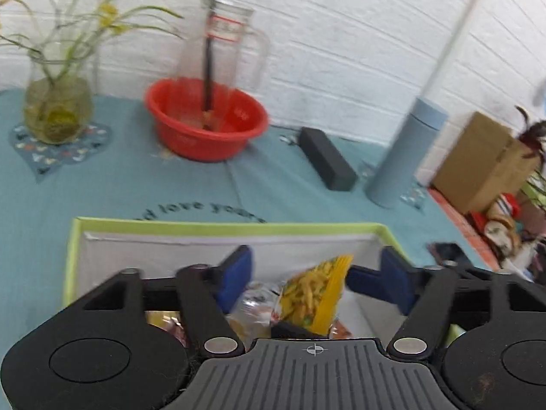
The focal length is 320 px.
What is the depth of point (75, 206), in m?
0.28
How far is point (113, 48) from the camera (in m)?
0.42
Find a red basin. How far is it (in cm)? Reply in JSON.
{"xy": [208, 146], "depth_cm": 41.0}
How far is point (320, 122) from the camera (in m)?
0.67
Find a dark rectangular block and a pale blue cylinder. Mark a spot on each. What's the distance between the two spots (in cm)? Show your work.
Dark rectangular block: at (328, 159), depth: about 53.6 cm
Pale blue cylinder: at (407, 152), depth: about 49.5 cm
Gap across the image: about 12.5 cm
Depth gap = 53.6 - 49.5 = 4.1 cm
Total distance = sqrt(gap across the image^2 + depth gap^2) = sqrt(12.5^2 + 4.1^2) = 13.2 cm
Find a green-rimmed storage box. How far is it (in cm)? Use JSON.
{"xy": [71, 251], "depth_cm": 15.7}
